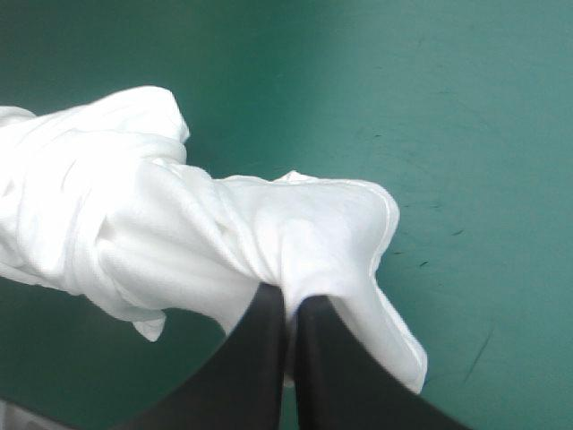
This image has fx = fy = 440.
which one is more distant the spot at 466,403 or the spot at 225,101
Answer in a sentence.
Of the spot at 466,403 and the spot at 225,101, the one with the larger depth is the spot at 225,101.
Depth reading at the spot at 448,141? A rough figure will do. Answer in a sentence.
Looking through the camera, the spot at 448,141 is about 33 cm away.
Which one is less deep in the scene, the spot at 51,320 or the spot at 164,408? Answer in a sentence.
Of the spot at 51,320 and the spot at 164,408, the shallower in depth is the spot at 164,408.
